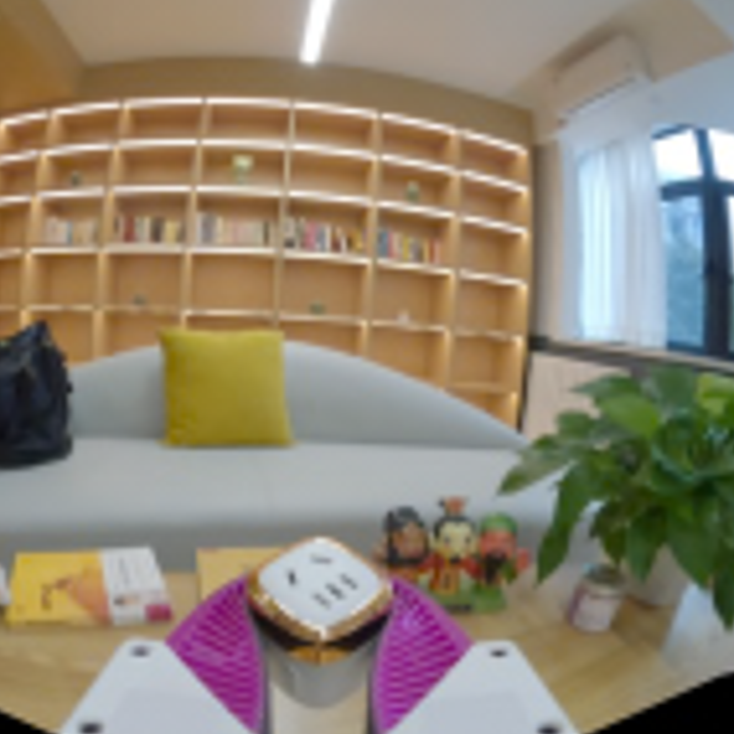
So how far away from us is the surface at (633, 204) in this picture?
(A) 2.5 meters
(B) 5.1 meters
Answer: (A)
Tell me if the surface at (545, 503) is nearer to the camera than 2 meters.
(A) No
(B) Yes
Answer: (B)
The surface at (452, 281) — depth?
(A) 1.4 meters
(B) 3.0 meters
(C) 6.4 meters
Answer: (B)
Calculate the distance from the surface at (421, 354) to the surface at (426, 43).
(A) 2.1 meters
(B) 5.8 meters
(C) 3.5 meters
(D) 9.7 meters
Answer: (A)
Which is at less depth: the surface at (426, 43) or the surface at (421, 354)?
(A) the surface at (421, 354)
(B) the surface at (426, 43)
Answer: (B)
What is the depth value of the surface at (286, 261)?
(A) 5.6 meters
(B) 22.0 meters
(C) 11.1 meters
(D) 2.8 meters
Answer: (D)
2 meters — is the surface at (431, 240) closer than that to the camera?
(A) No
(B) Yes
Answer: (A)
